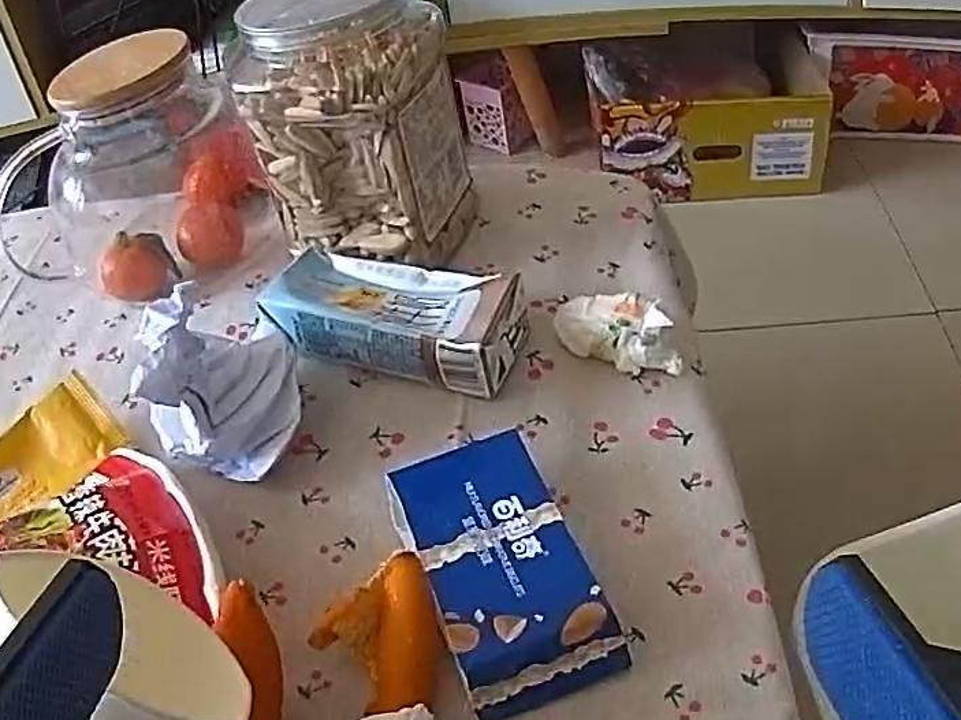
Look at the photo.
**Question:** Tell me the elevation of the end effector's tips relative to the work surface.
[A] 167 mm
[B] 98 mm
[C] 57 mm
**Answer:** A

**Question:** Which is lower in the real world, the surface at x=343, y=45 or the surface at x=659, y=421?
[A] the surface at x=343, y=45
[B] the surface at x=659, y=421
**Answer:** B

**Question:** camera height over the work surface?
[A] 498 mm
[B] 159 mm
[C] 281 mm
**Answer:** C

